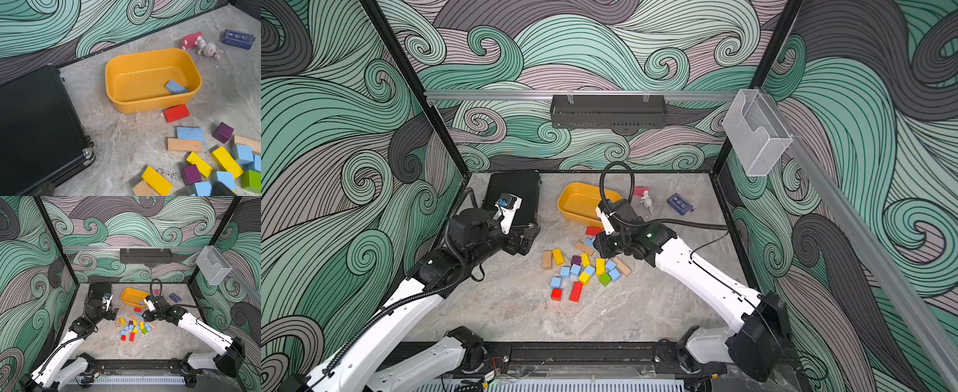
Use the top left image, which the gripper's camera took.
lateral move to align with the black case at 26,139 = 224 mm left
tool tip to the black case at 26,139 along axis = 200 mm
